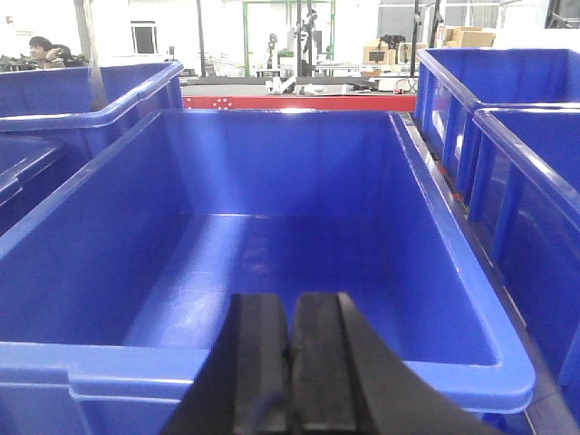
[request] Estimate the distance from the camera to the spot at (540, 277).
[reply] Along the camera's viewing axis, the spot at (540, 277) is 463 mm out.
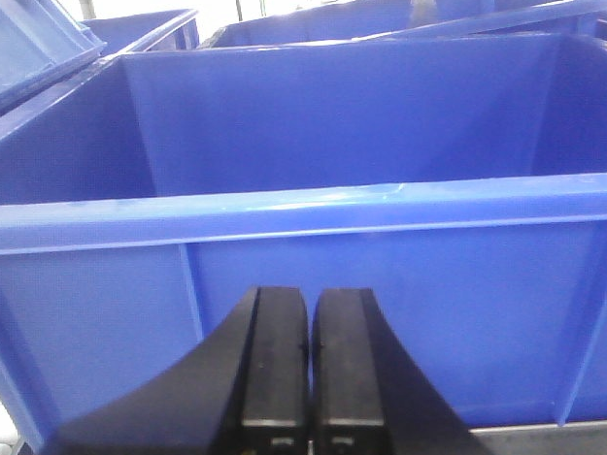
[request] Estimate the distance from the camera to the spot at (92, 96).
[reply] Along the camera's viewing axis, the spot at (92, 96) is 403 mm out.
